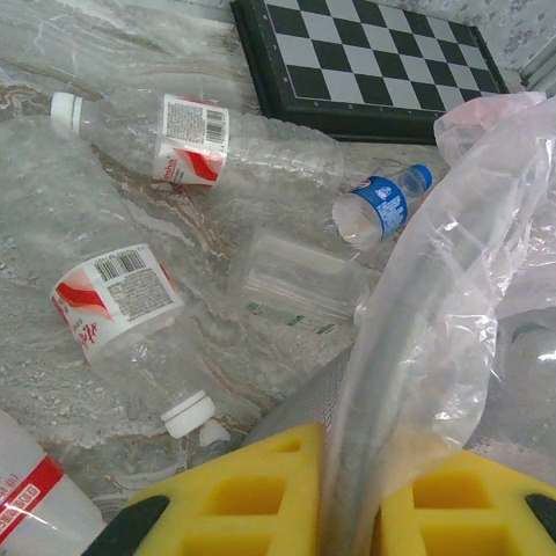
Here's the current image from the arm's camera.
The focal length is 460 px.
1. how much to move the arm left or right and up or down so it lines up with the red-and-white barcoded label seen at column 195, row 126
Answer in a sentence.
Move 112 mm to the left and 28 mm up to align with the red-and-white barcoded label seen at column 195, row 126.
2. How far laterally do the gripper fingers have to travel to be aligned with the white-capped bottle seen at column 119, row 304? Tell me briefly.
Probably 134 mm to the left.
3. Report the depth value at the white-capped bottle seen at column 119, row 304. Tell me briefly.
Close to 270 mm.
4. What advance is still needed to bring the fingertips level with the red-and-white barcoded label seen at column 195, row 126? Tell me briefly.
Roughly 287 mm.
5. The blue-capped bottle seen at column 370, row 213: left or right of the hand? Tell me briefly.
Easy: right.
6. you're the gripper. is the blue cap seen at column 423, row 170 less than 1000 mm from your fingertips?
Yes.
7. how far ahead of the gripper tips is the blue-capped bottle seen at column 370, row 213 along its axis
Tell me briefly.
320 mm along the approach axis.
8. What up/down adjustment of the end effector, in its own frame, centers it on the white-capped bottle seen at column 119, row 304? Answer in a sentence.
In the end effector's frame, the vertical correction needed to align with the white-capped bottle seen at column 119, row 304 is 58 mm down.
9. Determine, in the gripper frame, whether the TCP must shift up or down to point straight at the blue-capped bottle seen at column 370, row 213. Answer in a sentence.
To aim directly at the blue-capped bottle seen at column 370, row 213, the end effector must shift, in its own frame, down.
